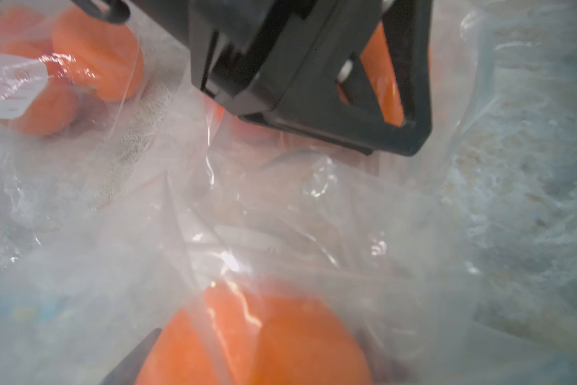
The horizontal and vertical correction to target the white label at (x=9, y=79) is twenty-one centimetres to the left and nine centimetres up.
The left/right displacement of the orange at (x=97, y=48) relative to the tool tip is fifteen centimetres to the left.
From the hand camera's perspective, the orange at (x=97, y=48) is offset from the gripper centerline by twelve centimetres up.
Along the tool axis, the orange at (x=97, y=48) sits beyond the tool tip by eighteen centimetres.
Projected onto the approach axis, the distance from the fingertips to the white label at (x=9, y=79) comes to fifteen centimetres.
